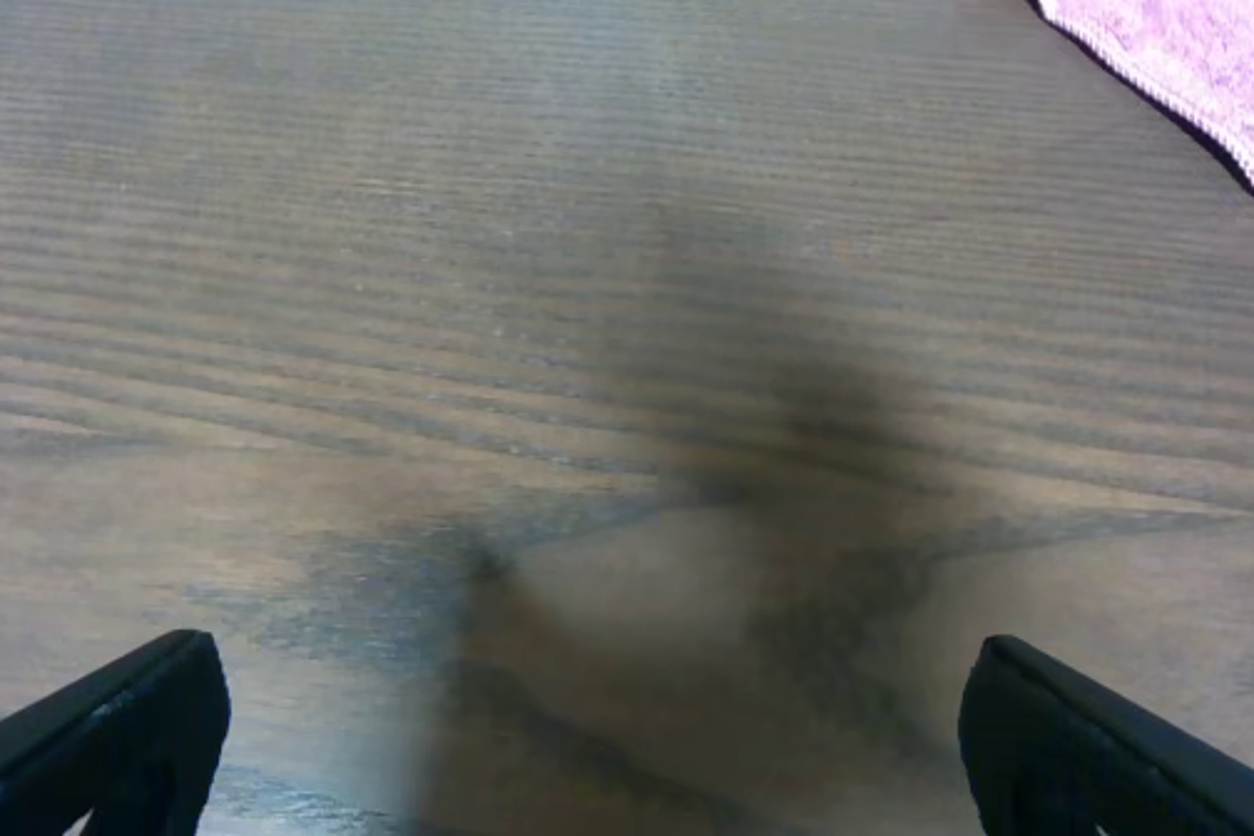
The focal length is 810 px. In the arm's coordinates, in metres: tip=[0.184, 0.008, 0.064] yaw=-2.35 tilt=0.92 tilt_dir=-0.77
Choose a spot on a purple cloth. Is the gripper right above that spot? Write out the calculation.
Purple cloth: pixel (1230, 23)
Going straight down, the gripper lands at: (584, 724)
Gap right in the picture ≈ 0.196 m
Gap up in the picture ≈ 0.198 m
Picture right, in the arm's axes = (cos(yaw), sin(yaw)) = (cos(-2.35), sin(-2.35)) = (-0.703, -0.711)
Picture up, in the arm's axes = (-sin(yaw), cos(yaw)) = (0.711, -0.703)
Move = gap right × picture right + gap up × picture up = 0.196 × (-0.703, -0.711) + 0.198 × (0.711, -0.703) = (0.003, -0.279) m
Goal = tip + move = (0.184, 0.008) + (0.003, -0.279) = (0.187, -0.271) m
Distance to move = √(0.003² + (-0.279)²) = 0.279 m
Lined up (within 0.02 m)? 0.279 ≥ 0.02, so no
